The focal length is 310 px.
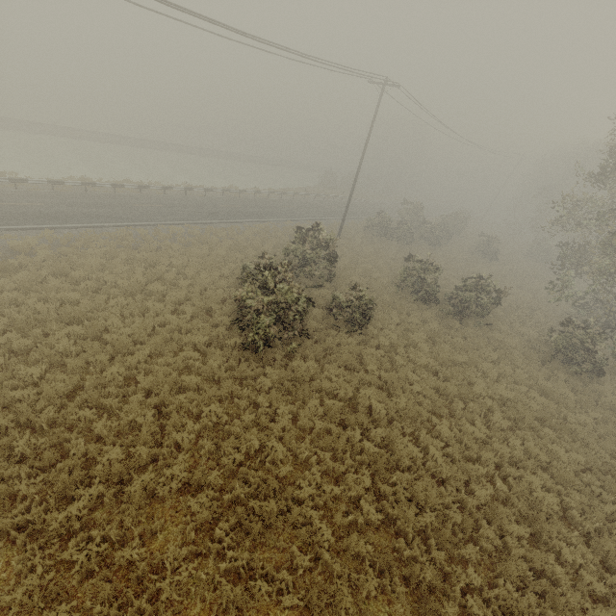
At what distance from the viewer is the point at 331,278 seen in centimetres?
1844

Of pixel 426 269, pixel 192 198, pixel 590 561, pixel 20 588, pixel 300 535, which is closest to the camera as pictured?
pixel 20 588

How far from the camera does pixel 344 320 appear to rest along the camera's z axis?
14.9 meters

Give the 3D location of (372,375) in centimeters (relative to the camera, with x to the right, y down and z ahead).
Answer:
(255, 266, 1207)

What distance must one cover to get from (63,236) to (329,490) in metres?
18.8

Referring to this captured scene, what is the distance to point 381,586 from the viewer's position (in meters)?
6.59

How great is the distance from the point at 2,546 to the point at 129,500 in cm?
205

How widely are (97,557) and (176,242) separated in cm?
1704

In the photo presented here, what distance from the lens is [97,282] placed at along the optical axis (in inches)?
528

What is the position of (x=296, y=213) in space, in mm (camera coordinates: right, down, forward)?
(-1163, -9965, 32375)

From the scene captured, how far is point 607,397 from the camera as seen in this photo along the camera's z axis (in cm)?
1483

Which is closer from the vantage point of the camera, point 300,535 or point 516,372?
point 300,535

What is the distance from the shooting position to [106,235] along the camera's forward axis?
18.1m

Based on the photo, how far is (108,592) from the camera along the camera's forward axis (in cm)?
540

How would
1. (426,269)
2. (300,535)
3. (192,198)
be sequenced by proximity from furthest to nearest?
(192,198) → (426,269) → (300,535)

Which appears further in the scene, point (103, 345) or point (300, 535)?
point (103, 345)

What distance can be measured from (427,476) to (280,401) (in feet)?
16.0

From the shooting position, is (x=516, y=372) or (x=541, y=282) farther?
(x=541, y=282)

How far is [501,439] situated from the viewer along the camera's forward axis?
1083 centimetres

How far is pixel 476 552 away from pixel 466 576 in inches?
27.0

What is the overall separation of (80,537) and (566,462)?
46.1ft
